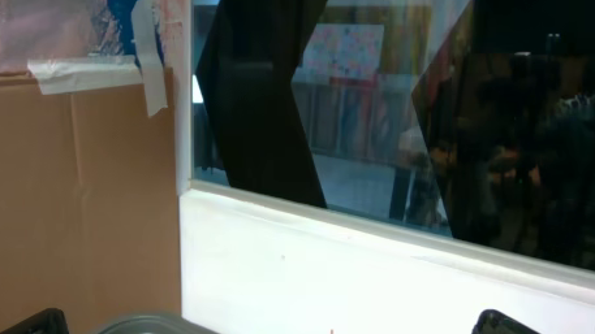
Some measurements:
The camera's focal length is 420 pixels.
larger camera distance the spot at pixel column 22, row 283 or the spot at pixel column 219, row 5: the spot at pixel column 219, row 5
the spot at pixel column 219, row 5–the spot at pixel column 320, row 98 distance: 0.253 meters
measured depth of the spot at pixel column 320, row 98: 0.713 meters
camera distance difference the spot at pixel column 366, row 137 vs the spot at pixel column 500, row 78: 0.095 meters
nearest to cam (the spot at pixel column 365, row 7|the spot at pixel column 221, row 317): the spot at pixel column 365, row 7
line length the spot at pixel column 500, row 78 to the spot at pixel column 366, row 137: 0.204 meters
